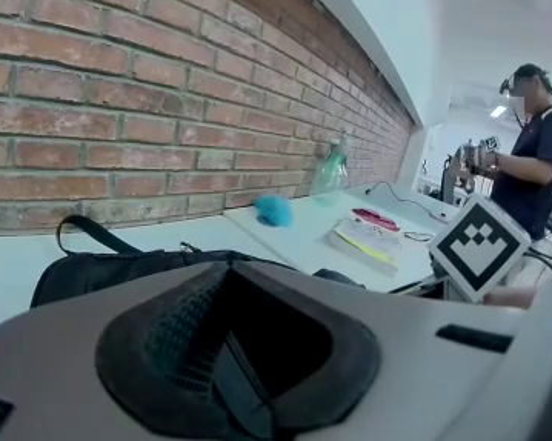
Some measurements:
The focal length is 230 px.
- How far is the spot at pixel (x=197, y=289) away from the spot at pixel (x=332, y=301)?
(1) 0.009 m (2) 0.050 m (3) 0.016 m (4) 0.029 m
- (2) 0.050 m
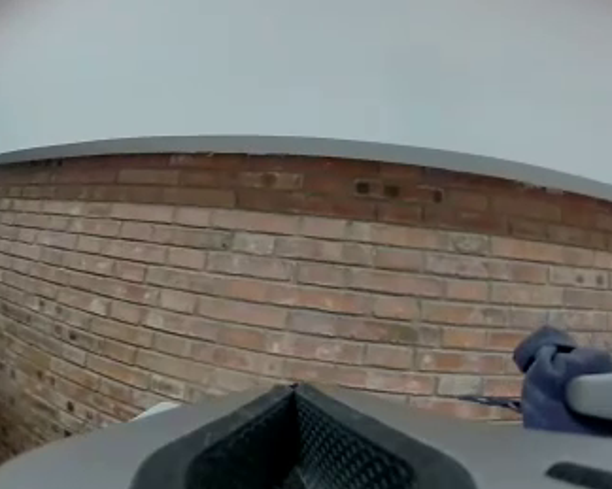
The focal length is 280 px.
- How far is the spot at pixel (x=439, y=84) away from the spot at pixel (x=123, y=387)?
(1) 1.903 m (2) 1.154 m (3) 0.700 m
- (2) 1.154 m
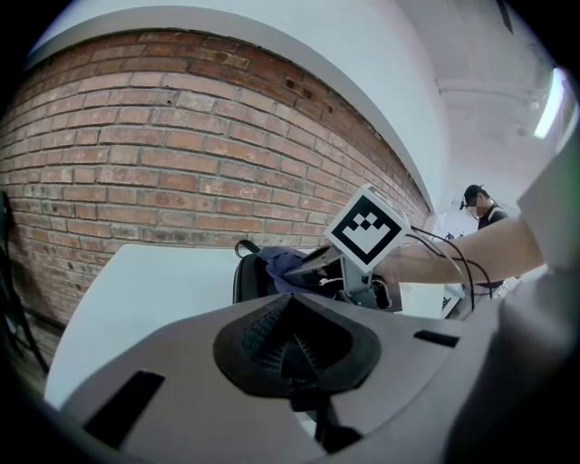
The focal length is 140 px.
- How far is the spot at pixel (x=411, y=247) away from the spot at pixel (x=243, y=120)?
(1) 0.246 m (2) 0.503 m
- (2) 0.503 m
